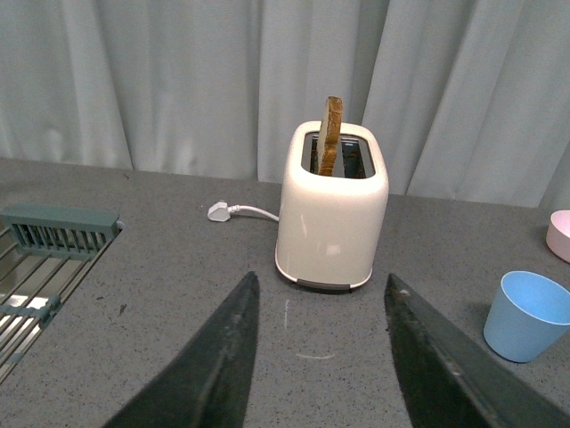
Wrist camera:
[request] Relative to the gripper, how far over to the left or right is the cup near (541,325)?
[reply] Right 25 cm
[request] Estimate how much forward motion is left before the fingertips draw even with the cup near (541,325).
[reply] 18 cm
